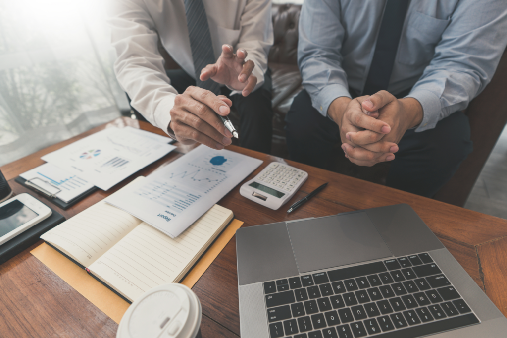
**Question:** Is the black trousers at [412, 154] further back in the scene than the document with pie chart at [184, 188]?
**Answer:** Yes.

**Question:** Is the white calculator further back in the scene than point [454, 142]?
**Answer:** No.

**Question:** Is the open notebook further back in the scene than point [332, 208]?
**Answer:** No.

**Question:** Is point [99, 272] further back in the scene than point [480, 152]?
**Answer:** No.

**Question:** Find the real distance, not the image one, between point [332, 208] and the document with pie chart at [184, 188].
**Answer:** 29.7 cm.

